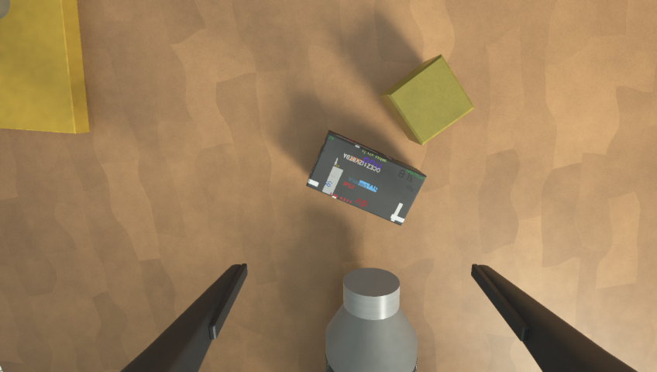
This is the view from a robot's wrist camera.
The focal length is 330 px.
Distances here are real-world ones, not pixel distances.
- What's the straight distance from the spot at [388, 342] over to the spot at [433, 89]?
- 4.9 inches
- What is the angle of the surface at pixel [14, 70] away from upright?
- 90°
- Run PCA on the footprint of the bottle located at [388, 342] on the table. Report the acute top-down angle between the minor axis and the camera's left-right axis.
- 2°
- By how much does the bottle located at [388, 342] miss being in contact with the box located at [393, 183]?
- 1.2 inches
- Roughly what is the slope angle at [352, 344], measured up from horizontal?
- 43°
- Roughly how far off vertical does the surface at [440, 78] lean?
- 90°
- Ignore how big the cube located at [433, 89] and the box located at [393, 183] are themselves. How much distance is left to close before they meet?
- 0.5 inches
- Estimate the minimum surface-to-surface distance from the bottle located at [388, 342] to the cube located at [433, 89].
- 2.9 inches
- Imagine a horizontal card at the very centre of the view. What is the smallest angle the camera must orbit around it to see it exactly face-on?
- 14°
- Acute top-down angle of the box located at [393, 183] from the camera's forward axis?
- 68°
